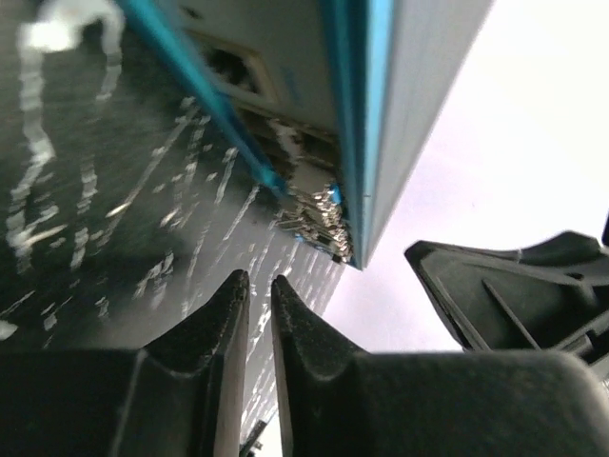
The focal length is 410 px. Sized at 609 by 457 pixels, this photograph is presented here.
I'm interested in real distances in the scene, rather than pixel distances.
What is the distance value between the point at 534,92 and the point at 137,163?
812 millimetres

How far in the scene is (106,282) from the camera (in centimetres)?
8.9

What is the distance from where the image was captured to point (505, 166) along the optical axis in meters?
0.75

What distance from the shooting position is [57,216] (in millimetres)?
68

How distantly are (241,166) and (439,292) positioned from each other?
14.4cm

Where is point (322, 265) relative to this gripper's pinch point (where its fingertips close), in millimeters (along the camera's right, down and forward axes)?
(35, 20, 293)

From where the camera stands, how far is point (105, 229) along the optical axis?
0.268 ft

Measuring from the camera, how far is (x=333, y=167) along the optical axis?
9.1cm

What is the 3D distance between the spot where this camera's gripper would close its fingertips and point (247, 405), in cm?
29.0

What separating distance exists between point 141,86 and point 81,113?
1.4 centimetres

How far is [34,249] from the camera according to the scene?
0.07 meters

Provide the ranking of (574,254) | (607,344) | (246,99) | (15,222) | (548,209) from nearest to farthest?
(15,222) < (246,99) < (607,344) < (574,254) < (548,209)

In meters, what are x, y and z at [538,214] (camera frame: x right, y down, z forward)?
(0.395, -0.023, 0.735)

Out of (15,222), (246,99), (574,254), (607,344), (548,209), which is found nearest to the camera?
(15,222)

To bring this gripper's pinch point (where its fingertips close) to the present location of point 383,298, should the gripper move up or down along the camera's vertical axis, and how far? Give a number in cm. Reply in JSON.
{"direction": "down", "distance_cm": 11.2}

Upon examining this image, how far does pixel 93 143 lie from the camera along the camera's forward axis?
69 millimetres

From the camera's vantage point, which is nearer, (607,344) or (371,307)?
(607,344)

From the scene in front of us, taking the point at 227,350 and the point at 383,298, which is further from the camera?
the point at 383,298

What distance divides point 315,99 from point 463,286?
7.51 inches

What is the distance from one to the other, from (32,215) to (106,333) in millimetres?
47

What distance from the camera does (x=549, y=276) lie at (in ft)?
0.76

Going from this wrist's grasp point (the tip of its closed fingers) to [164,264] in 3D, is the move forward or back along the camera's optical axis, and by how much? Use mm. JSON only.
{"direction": "back", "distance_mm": 36}

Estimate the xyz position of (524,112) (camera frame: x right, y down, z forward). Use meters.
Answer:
(0.376, -0.198, 0.741)

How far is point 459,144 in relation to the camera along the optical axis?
762 millimetres

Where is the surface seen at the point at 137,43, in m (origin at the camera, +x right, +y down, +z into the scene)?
(-0.029, -0.032, 0.068)

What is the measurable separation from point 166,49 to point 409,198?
739mm

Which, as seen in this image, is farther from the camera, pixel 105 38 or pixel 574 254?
pixel 574 254
